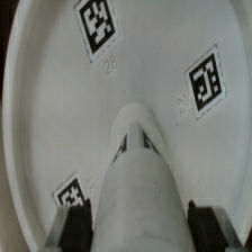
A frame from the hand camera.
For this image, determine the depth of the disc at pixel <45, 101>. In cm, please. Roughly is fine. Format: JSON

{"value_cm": 14}

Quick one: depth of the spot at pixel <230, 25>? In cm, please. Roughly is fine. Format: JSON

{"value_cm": 13}

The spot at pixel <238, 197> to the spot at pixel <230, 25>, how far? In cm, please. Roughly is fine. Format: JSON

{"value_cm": 8}

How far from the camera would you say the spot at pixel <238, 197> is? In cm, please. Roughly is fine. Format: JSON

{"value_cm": 15}

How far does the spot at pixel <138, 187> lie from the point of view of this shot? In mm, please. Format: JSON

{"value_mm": 70}

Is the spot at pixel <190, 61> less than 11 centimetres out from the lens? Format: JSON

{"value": false}

